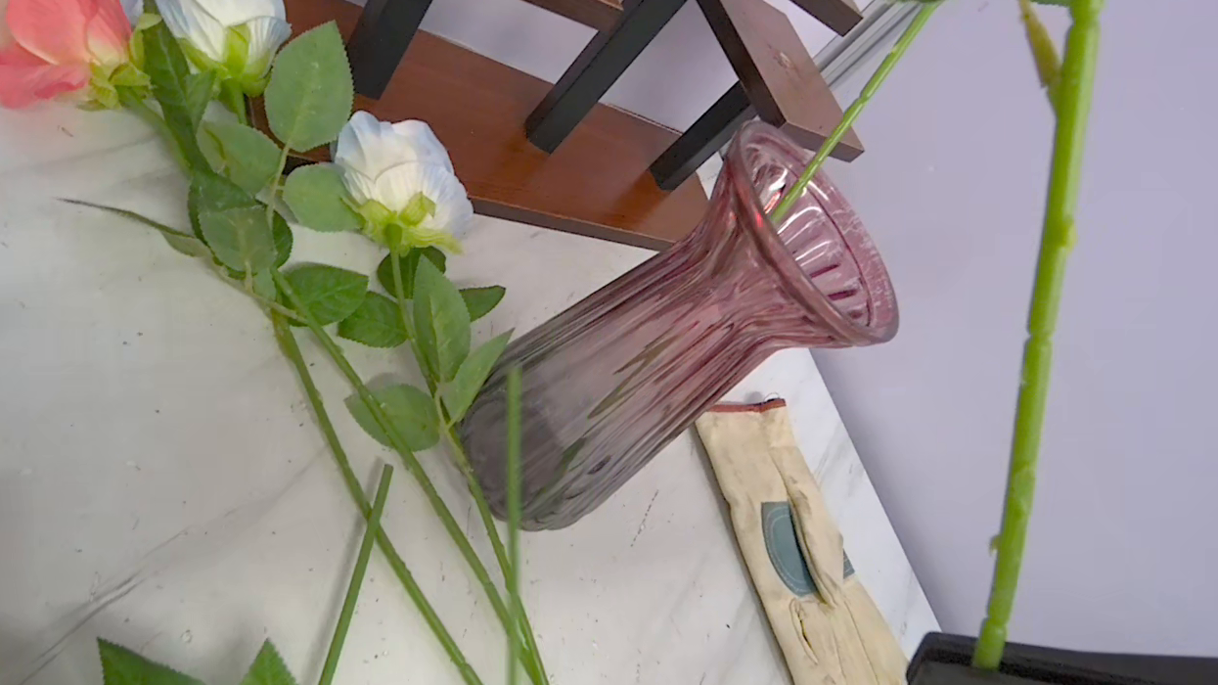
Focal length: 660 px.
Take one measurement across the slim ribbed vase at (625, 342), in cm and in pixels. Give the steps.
Real size ≈ 21.6 cm
Edges: (462, 438), (853, 211)
Apparent size = sqrt((853 - 462)^2 + (438 - 211)^2) = 452 px
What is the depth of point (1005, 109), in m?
0.608
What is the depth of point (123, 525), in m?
0.262
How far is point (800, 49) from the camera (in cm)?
59.7
